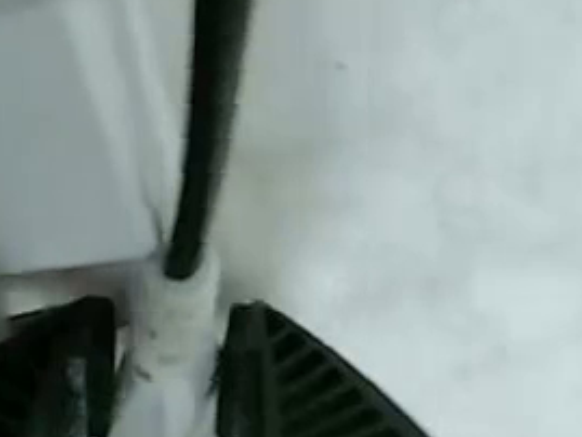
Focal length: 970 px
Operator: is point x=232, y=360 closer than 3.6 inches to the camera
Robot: no
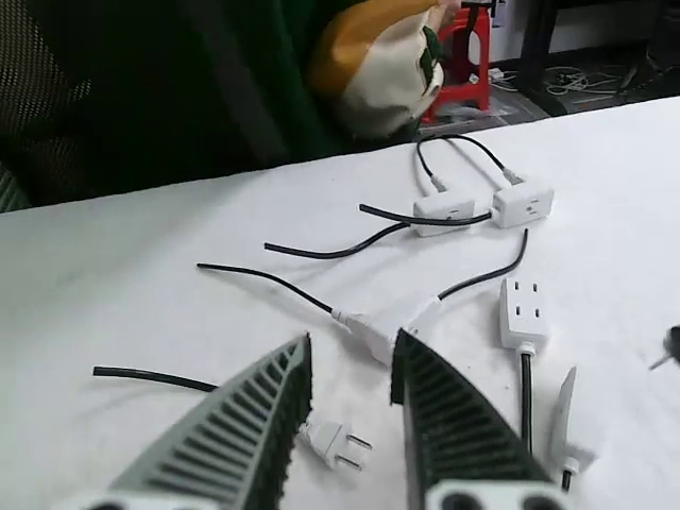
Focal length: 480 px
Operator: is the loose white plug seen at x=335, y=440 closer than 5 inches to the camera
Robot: no
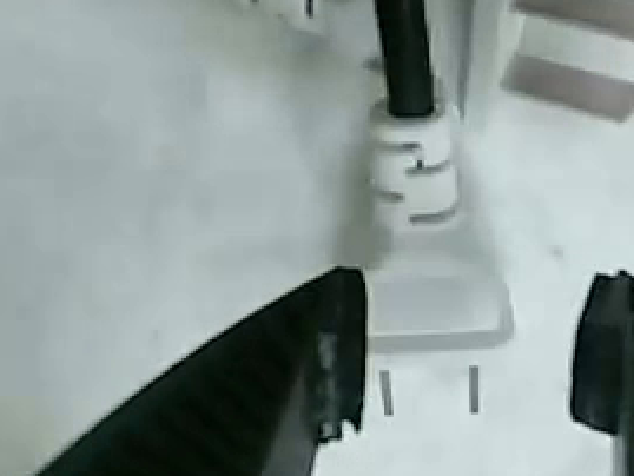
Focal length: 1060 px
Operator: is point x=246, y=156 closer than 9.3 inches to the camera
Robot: yes
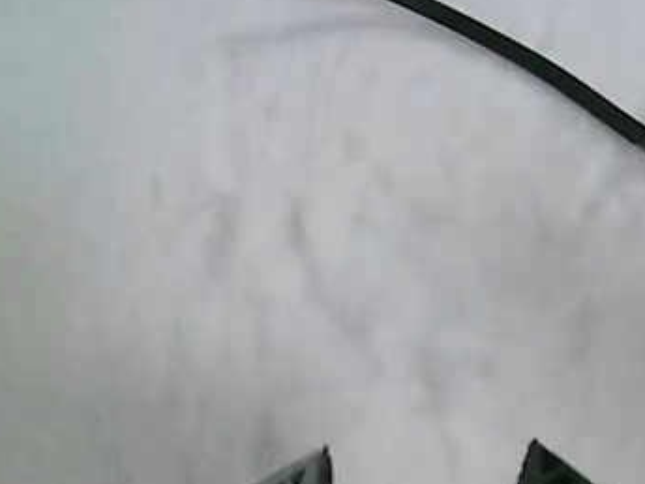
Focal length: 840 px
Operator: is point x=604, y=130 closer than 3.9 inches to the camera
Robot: no
